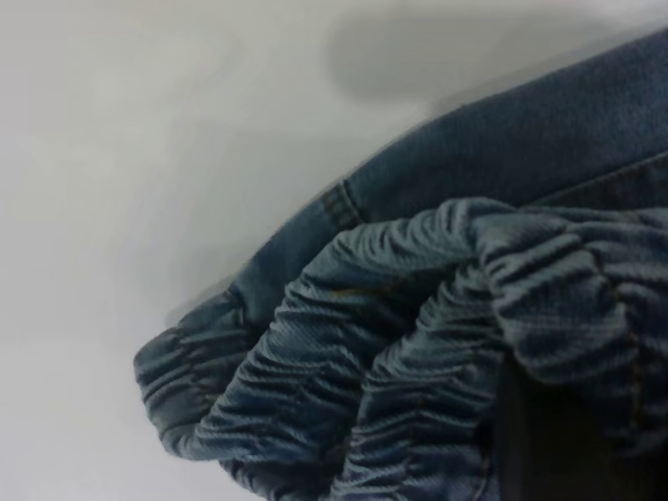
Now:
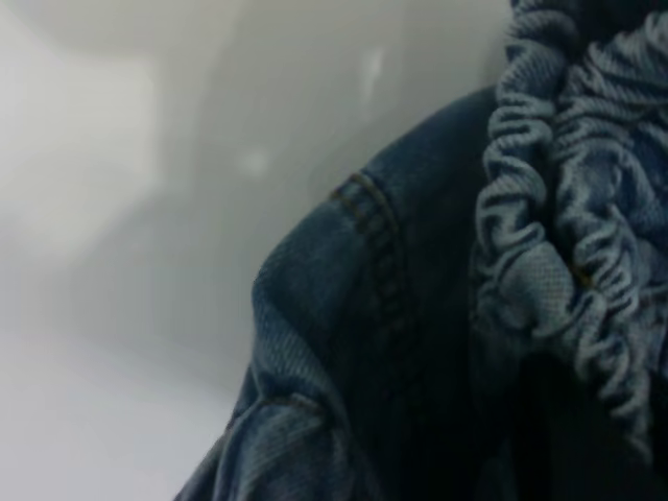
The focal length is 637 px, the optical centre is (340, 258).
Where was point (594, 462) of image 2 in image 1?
on the gripper
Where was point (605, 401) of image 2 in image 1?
on the gripper
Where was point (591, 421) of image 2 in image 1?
on the gripper
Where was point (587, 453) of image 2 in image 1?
on the gripper
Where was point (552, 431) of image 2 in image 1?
on the gripper
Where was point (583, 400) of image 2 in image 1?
on the gripper
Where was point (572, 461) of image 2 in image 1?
on the gripper
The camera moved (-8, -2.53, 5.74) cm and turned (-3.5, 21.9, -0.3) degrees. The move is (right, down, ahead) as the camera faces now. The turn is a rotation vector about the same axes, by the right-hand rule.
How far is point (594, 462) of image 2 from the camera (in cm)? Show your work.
Same point in image 1: it moves with the camera, so can't triangulate
Depth by eye ≈ 8.7 cm
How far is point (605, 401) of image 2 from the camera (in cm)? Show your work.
Same point in image 1: it moves with the camera, so can't triangulate
Depth by eye ≈ 10.7 cm
